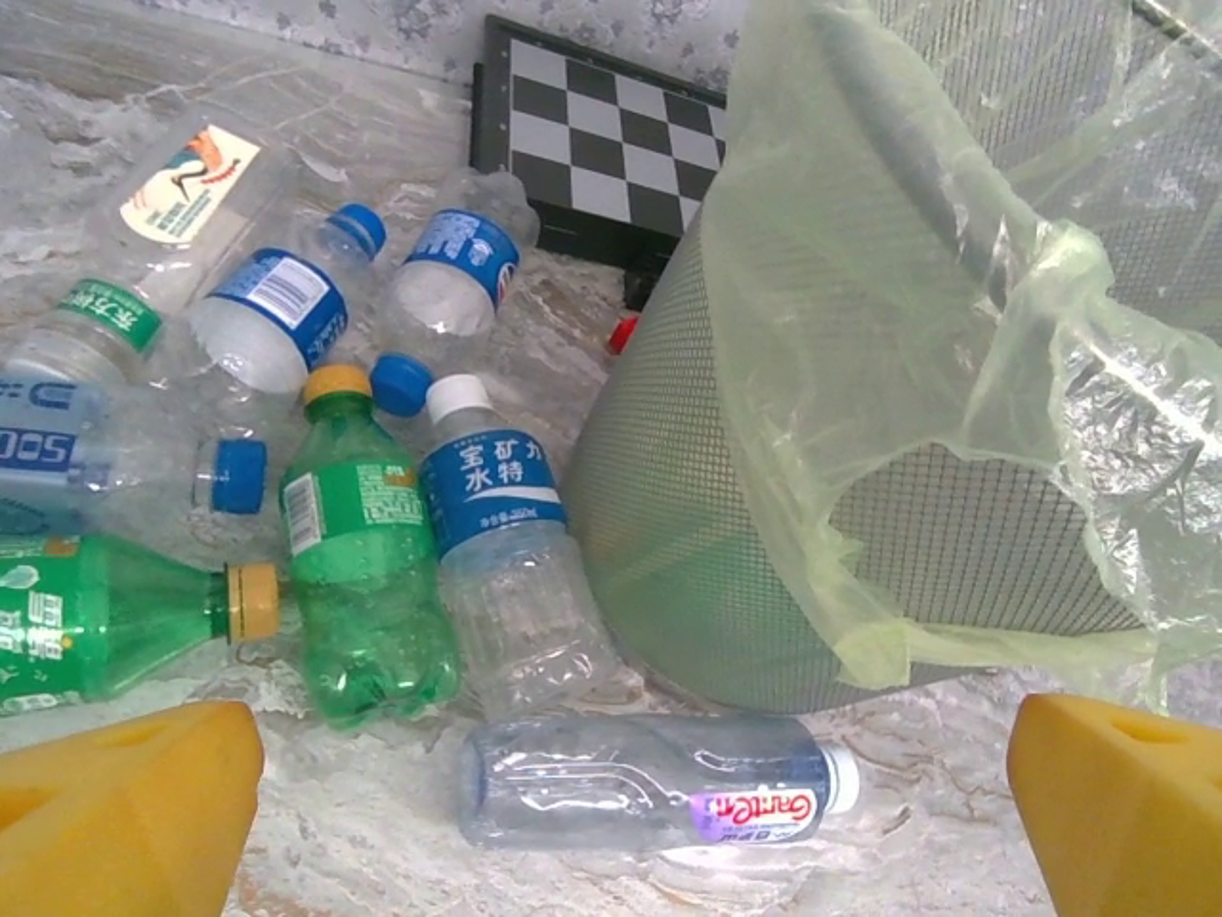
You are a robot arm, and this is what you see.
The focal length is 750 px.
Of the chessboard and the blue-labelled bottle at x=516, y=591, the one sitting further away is the chessboard.
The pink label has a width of 0.9 in.
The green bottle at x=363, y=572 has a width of 2.2 in.
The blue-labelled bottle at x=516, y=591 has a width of 2.3 in.
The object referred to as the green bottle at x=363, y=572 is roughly 6.2 in long.
